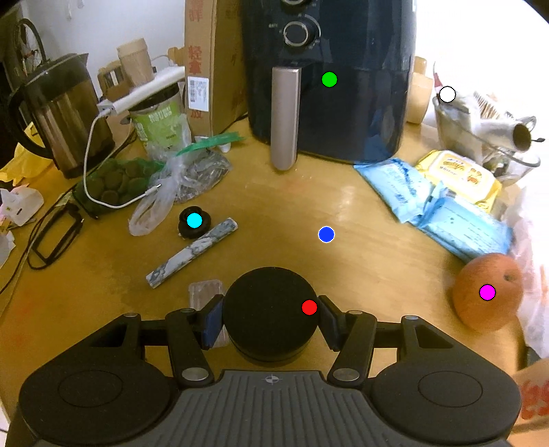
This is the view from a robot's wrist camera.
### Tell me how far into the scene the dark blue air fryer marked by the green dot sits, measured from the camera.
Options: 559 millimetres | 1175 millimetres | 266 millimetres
266 millimetres

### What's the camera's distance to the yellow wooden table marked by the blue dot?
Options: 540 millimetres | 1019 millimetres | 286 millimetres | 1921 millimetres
286 millimetres

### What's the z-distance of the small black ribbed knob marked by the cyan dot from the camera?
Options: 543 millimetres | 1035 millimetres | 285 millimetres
285 millimetres

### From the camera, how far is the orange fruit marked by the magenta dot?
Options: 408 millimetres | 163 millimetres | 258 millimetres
163 millimetres

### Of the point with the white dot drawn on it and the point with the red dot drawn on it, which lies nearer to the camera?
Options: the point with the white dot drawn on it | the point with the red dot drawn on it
the point with the red dot drawn on it

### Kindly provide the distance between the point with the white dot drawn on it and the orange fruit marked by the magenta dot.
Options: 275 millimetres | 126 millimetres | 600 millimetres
275 millimetres

